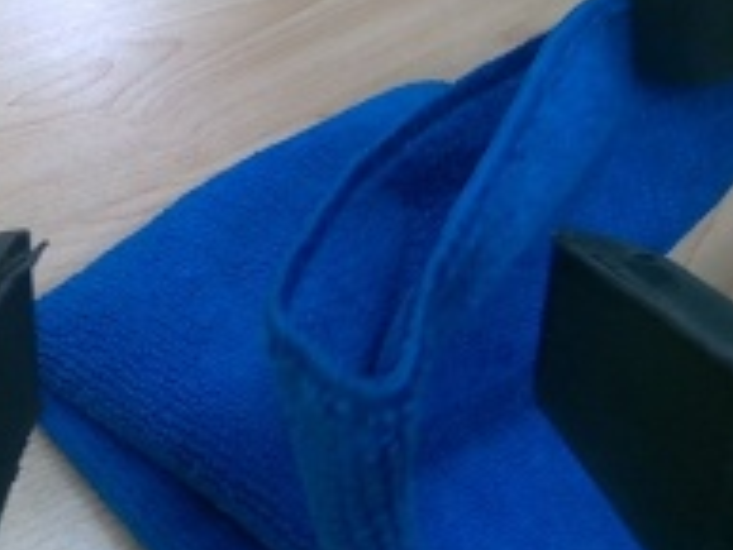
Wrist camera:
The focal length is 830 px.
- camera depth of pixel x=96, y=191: 207 millimetres
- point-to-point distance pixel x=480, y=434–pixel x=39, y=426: 93 millimetres
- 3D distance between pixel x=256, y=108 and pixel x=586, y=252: 165 millimetres
